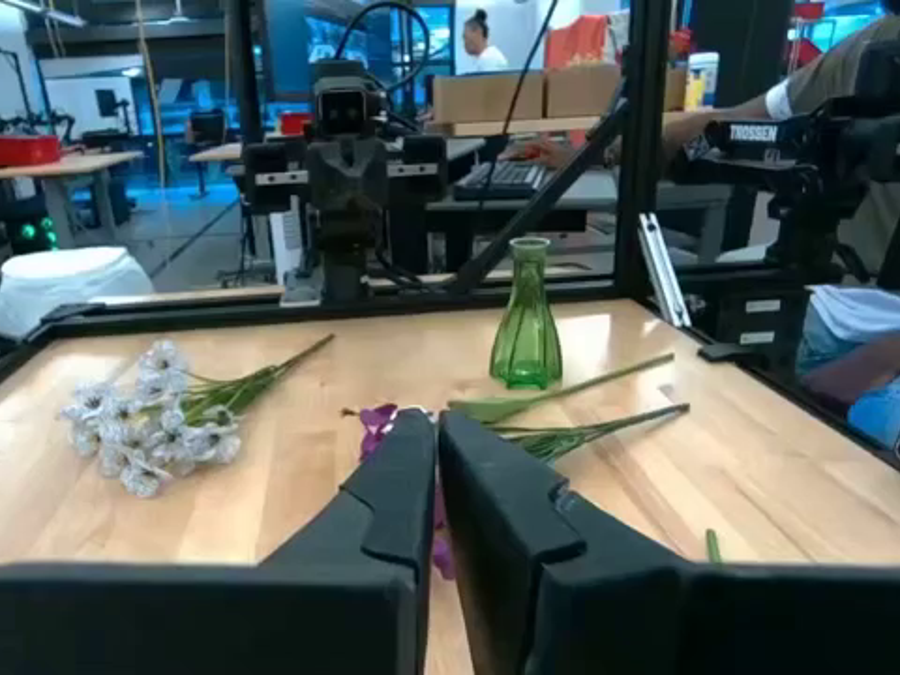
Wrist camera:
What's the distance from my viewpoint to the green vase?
53.7 cm

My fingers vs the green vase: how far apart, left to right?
right by 11.9 cm

